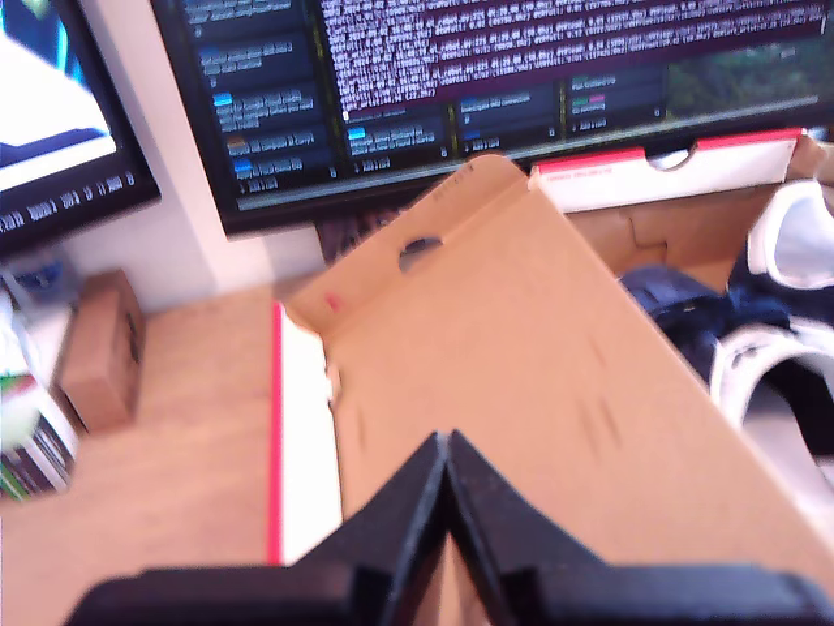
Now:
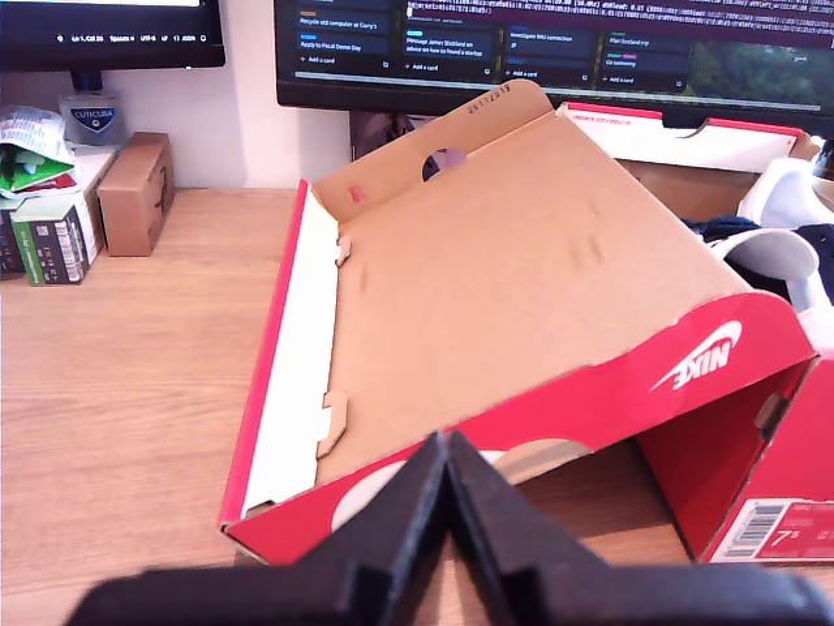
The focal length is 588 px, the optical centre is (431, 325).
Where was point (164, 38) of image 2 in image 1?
[89, 194]
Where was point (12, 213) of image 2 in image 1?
out of view
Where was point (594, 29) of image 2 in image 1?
[552, 81]
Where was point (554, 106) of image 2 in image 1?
[525, 171]
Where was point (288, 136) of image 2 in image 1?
hidden
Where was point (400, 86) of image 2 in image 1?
[354, 192]
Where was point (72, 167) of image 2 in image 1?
[28, 370]
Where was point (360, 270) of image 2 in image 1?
[355, 416]
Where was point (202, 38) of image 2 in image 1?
[130, 180]
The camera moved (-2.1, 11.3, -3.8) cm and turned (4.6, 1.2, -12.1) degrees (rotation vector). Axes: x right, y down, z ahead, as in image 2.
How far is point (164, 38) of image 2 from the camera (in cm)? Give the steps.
In image 1: (89, 194)
Lens distortion: small
With the camera's turn undone = (89, 194) rotated by (-4.6, -1.2, 12.1) degrees = (109, 172)
Disparity in y = 172 − 38 = 134 px
Pixels from centre = 172 − 325 = -153 px
Depth = (focal length × move down − pixels from centre × move ahead) ÷ disparity = (588 × 11.3 − (-153) × (-3.8)) ÷ 134 = (6644.4 − 581.4) ÷ 134 = 6063 ÷ 134 = 45.2 cm
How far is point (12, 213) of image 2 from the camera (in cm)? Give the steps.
In image 1: out of view, so can't triangulate
Depth ≈ 38.3 cm
